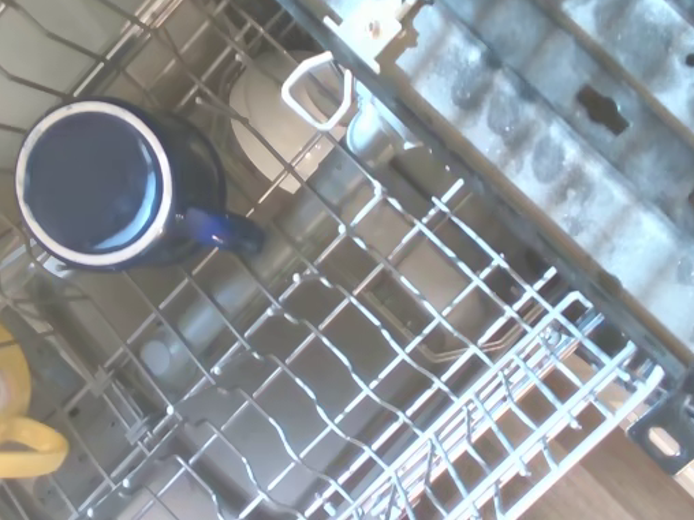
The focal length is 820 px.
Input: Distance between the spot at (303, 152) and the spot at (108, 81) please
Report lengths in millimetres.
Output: 140mm
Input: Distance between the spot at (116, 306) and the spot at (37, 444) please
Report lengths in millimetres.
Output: 100mm
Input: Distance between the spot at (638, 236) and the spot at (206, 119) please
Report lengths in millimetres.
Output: 325mm
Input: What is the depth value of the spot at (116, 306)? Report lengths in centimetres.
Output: 54.5cm
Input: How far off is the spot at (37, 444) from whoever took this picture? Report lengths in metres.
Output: 0.514m
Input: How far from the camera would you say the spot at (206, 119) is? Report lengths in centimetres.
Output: 53.4cm
